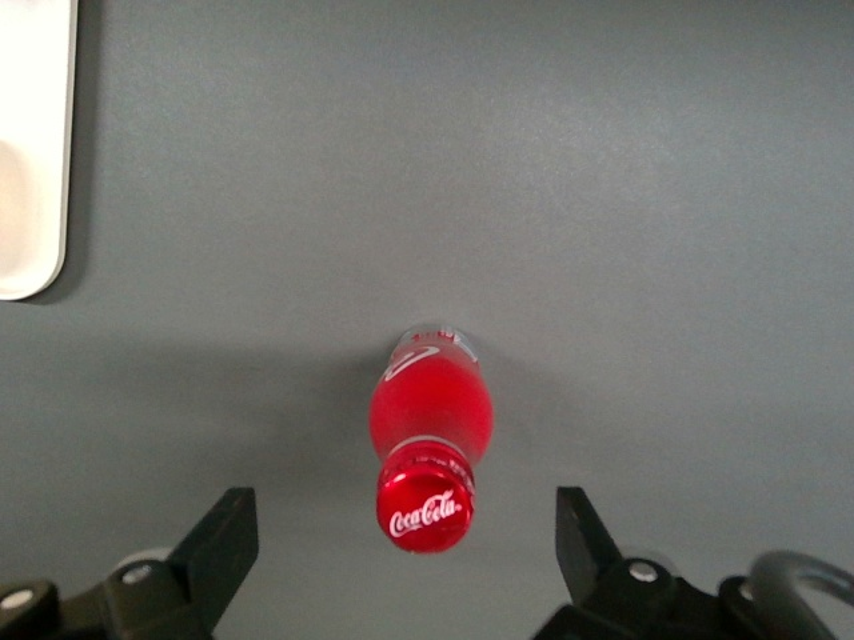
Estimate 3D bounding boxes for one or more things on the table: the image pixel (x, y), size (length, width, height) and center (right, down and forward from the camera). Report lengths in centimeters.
red coca-cola bottle: [431, 416], [4.3, 3.4, 18.9], [0.1, 2.8, 21.8] cm

